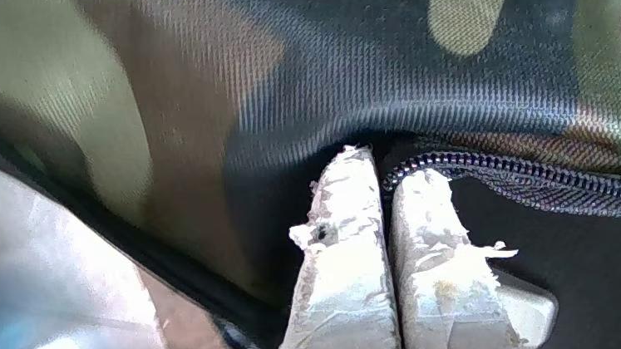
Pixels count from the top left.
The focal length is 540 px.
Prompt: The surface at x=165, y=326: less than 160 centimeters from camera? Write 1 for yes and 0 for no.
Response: 1

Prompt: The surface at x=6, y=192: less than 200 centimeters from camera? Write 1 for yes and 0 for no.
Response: 1

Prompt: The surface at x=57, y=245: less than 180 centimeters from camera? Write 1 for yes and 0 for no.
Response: 1

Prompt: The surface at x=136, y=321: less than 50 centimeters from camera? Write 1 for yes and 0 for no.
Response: 0

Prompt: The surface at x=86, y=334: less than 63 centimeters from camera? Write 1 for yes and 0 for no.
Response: 0

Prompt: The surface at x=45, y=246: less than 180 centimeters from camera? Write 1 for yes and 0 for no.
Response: 1

